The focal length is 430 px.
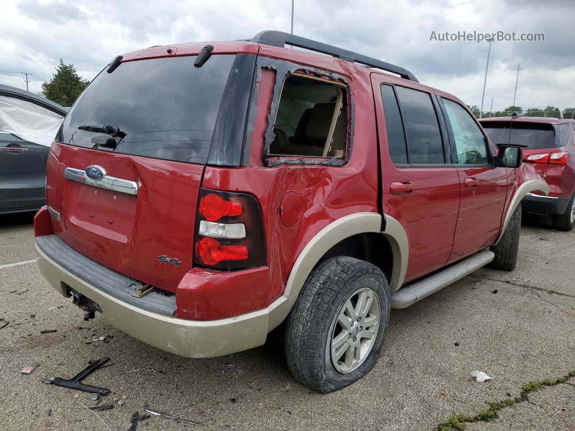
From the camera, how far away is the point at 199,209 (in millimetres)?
1812

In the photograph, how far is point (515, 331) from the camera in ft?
10.5

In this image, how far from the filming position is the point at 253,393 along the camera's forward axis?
7.69 feet

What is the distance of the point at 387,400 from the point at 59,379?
5.93 feet

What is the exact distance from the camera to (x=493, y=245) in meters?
4.44

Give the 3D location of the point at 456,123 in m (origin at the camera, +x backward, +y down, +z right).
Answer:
(-3.38, -0.73, 1.33)

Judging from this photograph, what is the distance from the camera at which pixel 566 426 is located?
2.16m

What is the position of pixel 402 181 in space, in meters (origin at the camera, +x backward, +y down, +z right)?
(-2.62, -0.21, 0.70)

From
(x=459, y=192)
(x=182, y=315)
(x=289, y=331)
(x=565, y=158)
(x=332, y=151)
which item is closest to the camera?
(x=182, y=315)

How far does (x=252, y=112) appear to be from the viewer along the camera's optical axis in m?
1.90

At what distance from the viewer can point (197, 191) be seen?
5.96 ft

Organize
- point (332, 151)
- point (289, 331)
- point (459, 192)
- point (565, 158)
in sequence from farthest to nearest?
point (565, 158)
point (459, 192)
point (332, 151)
point (289, 331)

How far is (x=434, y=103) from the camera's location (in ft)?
10.3

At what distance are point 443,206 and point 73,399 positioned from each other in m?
2.54

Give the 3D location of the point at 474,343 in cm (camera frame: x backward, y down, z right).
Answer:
(-300, 90, 131)

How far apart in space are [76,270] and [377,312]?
67.1 inches

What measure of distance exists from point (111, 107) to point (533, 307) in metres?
3.64

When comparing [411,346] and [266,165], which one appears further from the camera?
[411,346]

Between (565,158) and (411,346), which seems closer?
(411,346)

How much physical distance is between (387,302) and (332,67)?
4.59 feet

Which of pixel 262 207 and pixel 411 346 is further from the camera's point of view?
pixel 411 346

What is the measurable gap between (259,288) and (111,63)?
1717 millimetres

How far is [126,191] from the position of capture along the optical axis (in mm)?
2049
